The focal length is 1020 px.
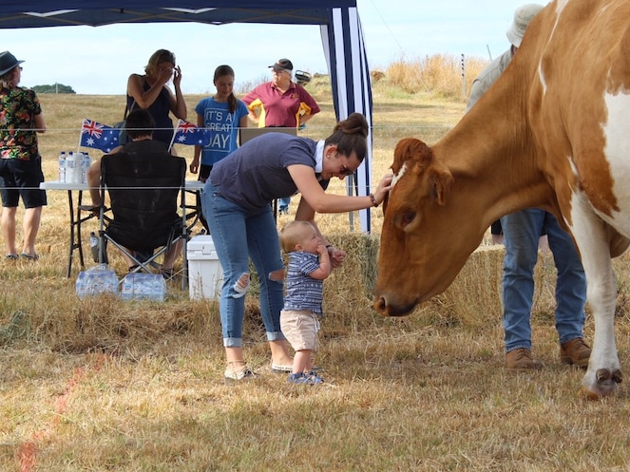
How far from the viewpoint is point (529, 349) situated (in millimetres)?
6019

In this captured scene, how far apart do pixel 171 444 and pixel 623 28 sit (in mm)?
2642

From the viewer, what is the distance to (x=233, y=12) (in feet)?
35.2

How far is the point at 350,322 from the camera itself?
23.6 feet

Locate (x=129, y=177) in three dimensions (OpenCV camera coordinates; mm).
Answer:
(-1500, -477, 8205)

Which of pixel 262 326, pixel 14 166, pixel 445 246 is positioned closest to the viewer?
pixel 445 246

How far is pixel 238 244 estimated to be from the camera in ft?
18.9

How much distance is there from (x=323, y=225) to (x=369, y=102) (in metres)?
2.73

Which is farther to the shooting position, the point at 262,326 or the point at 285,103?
the point at 285,103

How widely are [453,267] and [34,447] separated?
2275mm

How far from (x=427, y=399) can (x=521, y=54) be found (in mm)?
1831

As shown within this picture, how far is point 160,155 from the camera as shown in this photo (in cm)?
824

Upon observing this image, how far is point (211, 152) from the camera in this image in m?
9.73

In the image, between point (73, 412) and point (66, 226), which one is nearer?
point (73, 412)

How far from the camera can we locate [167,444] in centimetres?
444

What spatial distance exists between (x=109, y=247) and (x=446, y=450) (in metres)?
6.15

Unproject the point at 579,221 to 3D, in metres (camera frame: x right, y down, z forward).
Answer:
(1.26, -0.07, 4.87)

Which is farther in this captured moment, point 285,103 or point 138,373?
point 285,103

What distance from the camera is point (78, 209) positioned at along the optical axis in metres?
8.95

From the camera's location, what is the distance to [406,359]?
6294 millimetres

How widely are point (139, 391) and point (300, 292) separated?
1.03 meters

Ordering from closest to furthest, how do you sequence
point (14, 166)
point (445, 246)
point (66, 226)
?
point (445, 246)
point (14, 166)
point (66, 226)

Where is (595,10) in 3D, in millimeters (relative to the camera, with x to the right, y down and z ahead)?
(1302, -1046, 4745)
